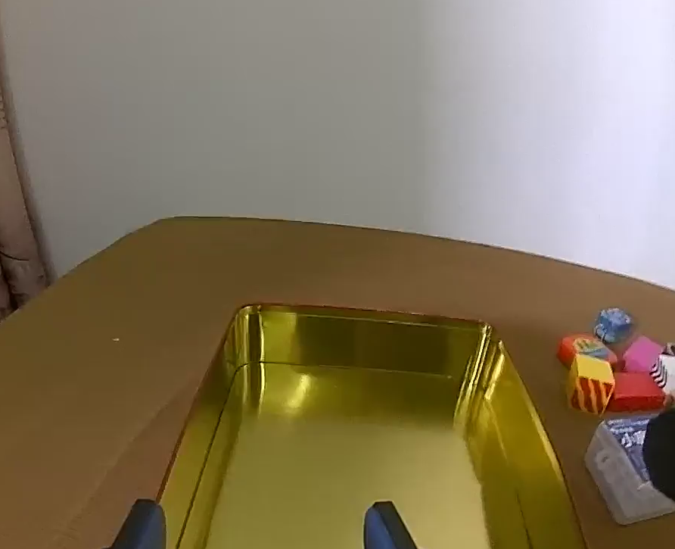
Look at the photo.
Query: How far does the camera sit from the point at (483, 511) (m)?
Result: 0.236 m
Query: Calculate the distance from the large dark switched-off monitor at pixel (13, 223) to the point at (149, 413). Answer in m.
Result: The camera can't see the large dark switched-off monitor from here.
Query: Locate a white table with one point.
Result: I'd need a view that shows the white table, and this one doesn't.
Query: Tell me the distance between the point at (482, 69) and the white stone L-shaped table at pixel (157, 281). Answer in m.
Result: I can't tell, because I don't see any white stone L-shaped table.
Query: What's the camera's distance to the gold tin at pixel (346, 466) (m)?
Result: 0.265 m
